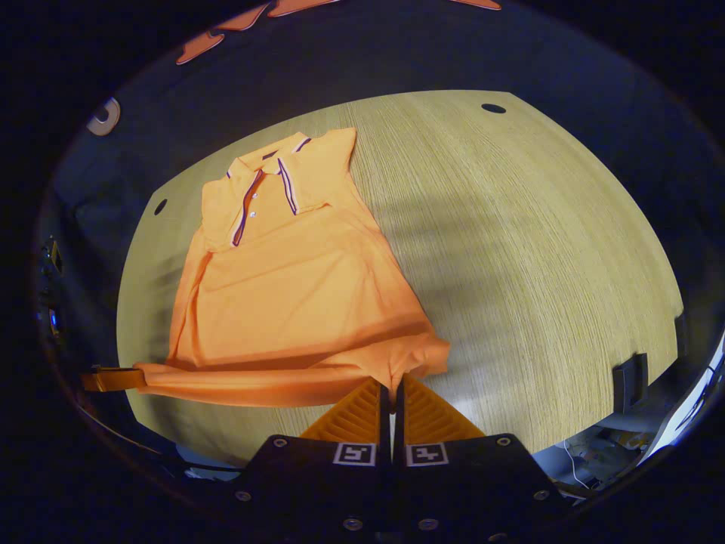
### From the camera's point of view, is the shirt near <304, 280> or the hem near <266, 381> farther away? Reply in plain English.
Probably the shirt.

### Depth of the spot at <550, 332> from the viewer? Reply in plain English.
About 17.6 cm from the camera.

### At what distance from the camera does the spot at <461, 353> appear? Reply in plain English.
Roughly 19.3 cm from the viewpoint.

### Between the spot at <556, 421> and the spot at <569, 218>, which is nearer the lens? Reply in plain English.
The spot at <556, 421>, it seems.

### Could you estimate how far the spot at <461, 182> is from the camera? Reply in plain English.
27.1 cm or so.

